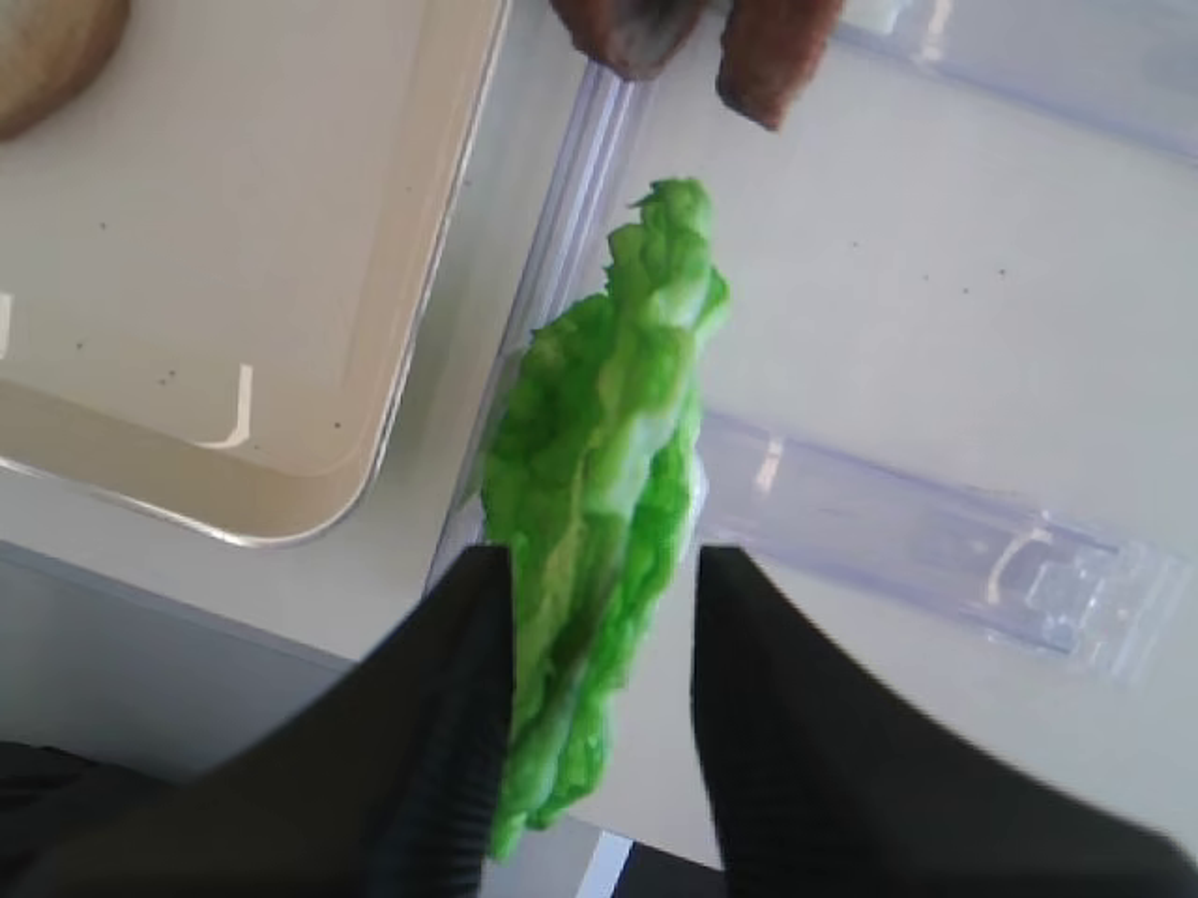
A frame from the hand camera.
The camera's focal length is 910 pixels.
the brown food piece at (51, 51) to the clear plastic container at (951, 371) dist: 8.9 inches
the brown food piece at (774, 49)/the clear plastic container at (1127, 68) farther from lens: The clear plastic container
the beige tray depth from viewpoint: 9.3 inches
